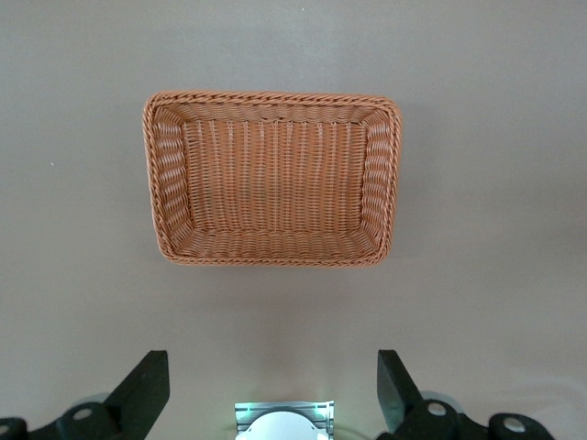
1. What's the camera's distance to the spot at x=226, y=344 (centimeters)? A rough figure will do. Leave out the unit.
64
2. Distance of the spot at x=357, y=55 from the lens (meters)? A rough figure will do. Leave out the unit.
0.50
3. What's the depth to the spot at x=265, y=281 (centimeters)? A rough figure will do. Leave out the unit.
61
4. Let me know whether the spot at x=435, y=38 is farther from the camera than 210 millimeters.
yep
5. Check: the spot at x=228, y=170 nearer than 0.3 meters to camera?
nope
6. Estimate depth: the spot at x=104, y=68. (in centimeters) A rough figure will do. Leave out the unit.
50
